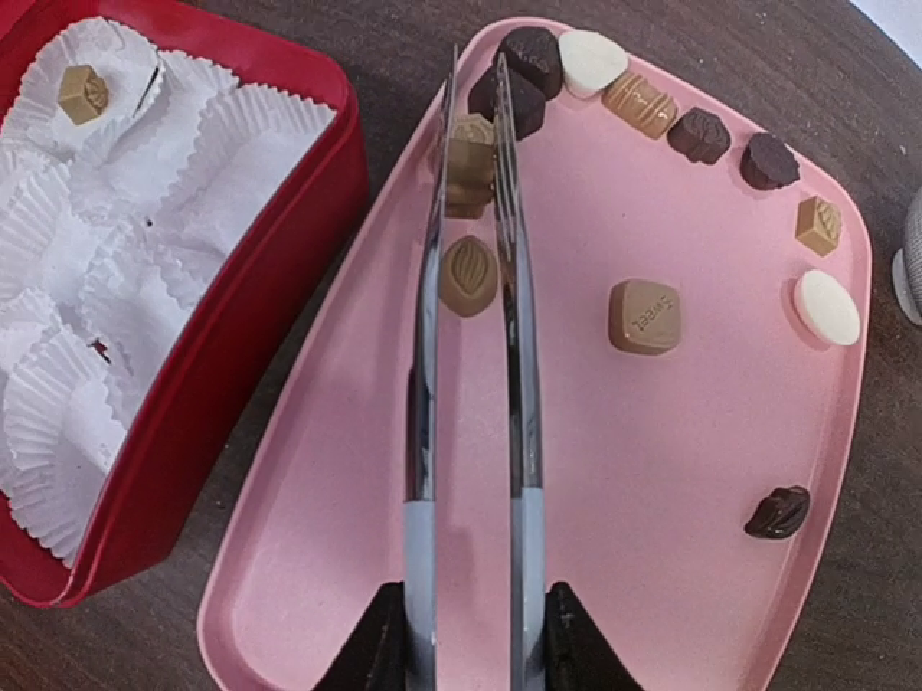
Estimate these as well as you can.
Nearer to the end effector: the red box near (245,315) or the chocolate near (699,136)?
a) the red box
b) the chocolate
a) the red box
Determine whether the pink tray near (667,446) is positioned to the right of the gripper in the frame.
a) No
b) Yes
b) Yes
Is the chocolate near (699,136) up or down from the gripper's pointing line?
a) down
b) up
b) up
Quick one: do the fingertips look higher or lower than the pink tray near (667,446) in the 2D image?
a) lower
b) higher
a) lower
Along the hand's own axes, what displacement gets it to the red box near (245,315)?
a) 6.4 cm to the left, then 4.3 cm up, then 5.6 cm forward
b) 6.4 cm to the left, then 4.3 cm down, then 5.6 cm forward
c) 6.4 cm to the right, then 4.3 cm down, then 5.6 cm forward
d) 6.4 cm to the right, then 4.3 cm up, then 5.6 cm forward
a) 6.4 cm to the left, then 4.3 cm up, then 5.6 cm forward
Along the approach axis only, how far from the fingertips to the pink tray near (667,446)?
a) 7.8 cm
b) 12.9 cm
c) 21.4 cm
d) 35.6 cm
a) 7.8 cm
